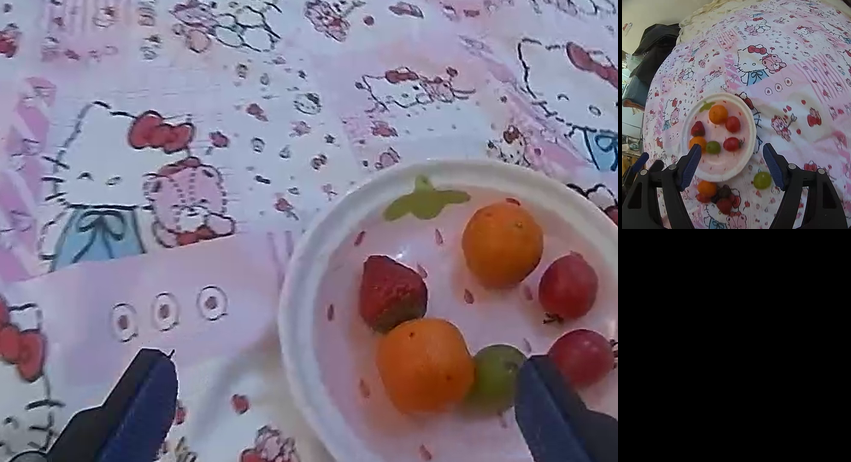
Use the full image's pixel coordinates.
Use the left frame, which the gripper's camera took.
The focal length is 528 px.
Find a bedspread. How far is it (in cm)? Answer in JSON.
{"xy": [255, 34], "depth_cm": 38.1}
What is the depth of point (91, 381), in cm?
21.5
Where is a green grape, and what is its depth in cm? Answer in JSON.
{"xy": [494, 377], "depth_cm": 21.8}
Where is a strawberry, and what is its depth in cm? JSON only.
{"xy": [390, 291], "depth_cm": 24.0}
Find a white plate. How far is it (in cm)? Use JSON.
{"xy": [332, 434], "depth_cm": 20.1}
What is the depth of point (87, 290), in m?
0.234
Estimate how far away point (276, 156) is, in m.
0.303
